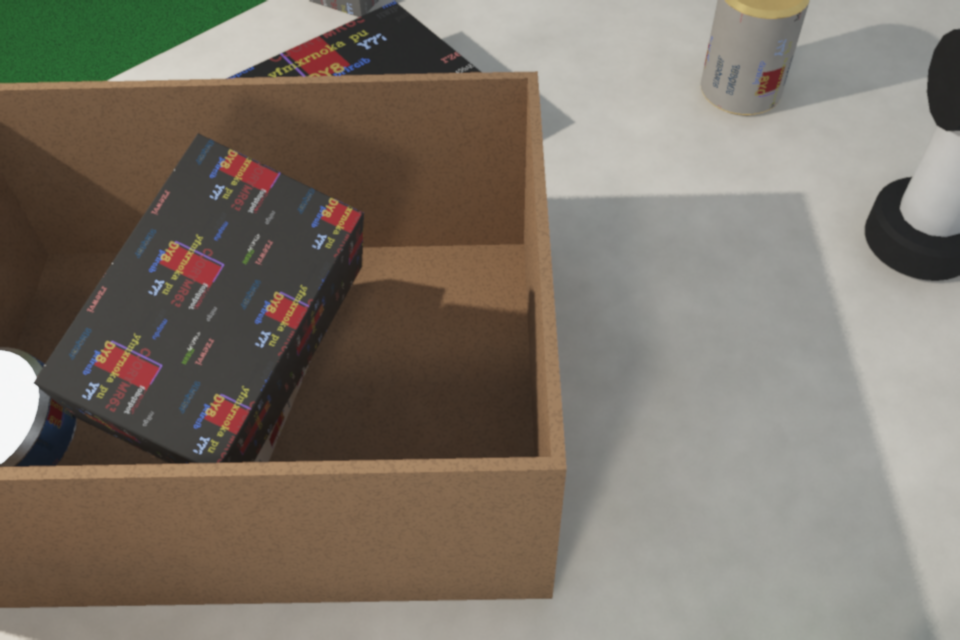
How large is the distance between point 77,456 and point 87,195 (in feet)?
0.653

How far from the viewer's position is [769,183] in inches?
31.90

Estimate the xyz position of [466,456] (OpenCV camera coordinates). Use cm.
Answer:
(-0.9, 9.4, 65.5)

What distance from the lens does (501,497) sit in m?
0.484

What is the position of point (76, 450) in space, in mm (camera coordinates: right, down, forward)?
(-281, 91, 664)

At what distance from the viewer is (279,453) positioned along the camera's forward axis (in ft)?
2.164

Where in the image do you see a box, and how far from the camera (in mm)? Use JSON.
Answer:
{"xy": [209, 310], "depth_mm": 504}

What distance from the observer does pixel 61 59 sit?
6.798 feet

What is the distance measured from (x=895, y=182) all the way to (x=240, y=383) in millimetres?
546

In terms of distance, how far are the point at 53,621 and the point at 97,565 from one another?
8.1 cm

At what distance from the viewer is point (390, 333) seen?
720 mm

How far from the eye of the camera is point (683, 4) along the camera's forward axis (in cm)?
96.4

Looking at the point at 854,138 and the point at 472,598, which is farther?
the point at 854,138

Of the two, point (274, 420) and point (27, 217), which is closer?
point (274, 420)

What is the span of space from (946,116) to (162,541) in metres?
0.566

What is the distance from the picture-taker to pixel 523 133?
2.219 feet

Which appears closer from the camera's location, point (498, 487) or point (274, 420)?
point (498, 487)

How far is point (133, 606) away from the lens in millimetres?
599
